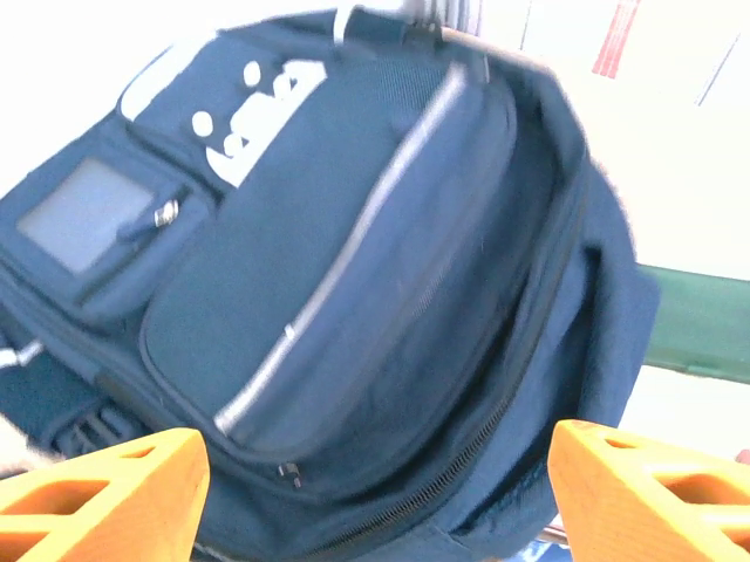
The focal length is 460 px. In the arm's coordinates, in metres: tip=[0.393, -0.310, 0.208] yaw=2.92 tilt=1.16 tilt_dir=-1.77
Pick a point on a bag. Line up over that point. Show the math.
Bag: pixel (326, 252)
Spot straight below the gripper: (389, 550)
Offset right in the image ~ -0.031 m
Offset up in the image ~ 0.144 m
Image right, in the arm's axes = (cos(yaw), sin(yaw)) = (cos(2.92), sin(2.92)) = (-0.976, 0.220)
Image up, in the arm's axes = (-sin(yaw), cos(yaw)) = (-0.220, -0.976)
Move = offset right * image right + offset up * image up = -0.031 * (-0.976, 0.220) + 0.144 * (-0.220, -0.976) = (-0.001, -0.147) m
New position = tip + move = (0.393, -0.310) + (-0.001, -0.147) = (0.392, -0.457) m
Distance to move = sqrt((-0.001)**2 + (-0.147)**2) = 0.147 m
Lined up before the move (within 0.02 m)? 0.147 >= 0.02, so no
